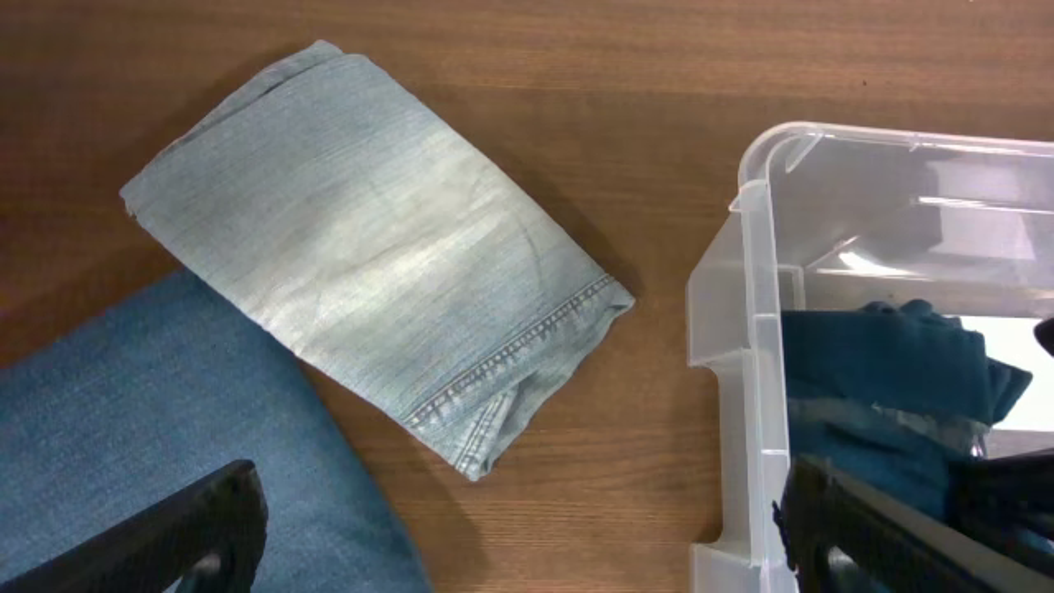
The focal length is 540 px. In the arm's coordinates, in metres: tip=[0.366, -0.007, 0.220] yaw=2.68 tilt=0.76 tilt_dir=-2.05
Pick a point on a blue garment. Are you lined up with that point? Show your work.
Blue garment: pixel (170, 394)
Spot straight below the gripper: (516, 471)
Error right in the image ≈ -0.177 m
Error up in the image ≈ 0.035 m
Image right, in the arm's axes = (cos(yaw), sin(yaw)) = (cos(2.68), sin(2.68)) = (-0.895, 0.445)
Image up, in the arm's axes = (-sin(yaw), cos(yaw)) = (-0.445, -0.895)
Move = error right * image right + error up * image up = -0.177 * (-0.895, 0.445) + 0.035 * (-0.445, -0.895) = (0.143, -0.110) m
Goal = tip + move = (0.366, -0.007) + (0.143, -0.110) = (0.509, -0.117) m
Length of the move = sqrt(0.143^2 + (-0.110)^2) = 0.180 m
Lined up (within 0.02 m)? 0.180 >= 0.02, so no
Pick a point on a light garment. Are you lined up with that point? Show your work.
Light garment: pixel (323, 200)
Spot straight below the gripper: (516, 471)
Error right in the image ≈ -0.112 m
Error up in the image ≈ 0.145 m
Image right, in the arm's axes = (cos(yaw), sin(yaw)) = (cos(2.68), sin(2.68)) = (-0.895, 0.445)
Image up, in the arm's axes = (-sin(yaw), cos(yaw)) = (-0.445, -0.895)
Move = error right * image right + error up * image up = -0.112 * (-0.895, 0.445) + 0.145 * (-0.445, -0.895) = (0.036, -0.180) m
Goal = tip + move = (0.366, -0.007) + (0.036, -0.180) = (0.402, -0.187) m
Length of the move = sqrt(0.036^2 + (-0.180)^2) = 0.184 m
Lined up (within 0.02 m)? 0.184 >= 0.02, so no
